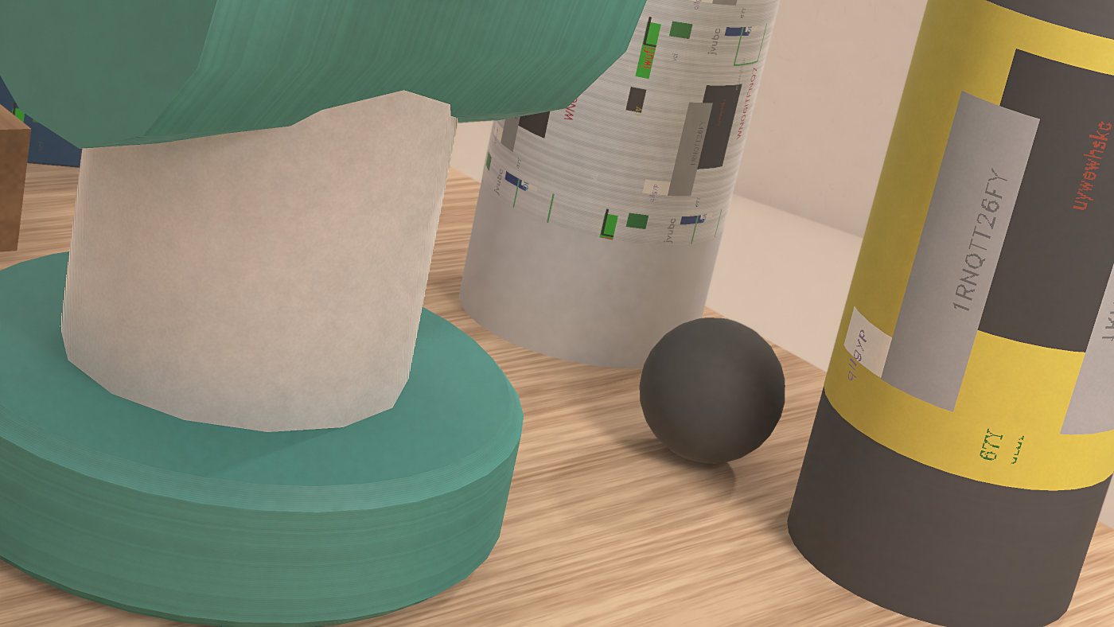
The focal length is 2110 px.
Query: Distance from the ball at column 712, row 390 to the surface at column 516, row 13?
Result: 148 mm
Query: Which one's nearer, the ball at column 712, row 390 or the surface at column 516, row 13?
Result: the surface at column 516, row 13
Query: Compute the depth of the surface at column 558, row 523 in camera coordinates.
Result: 528 mm
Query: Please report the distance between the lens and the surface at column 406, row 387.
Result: 499 mm
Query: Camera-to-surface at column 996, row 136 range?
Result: 479 mm
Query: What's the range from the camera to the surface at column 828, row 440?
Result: 530 mm
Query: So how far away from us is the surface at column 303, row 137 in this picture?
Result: 438 mm
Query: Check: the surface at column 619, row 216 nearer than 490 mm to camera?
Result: nope
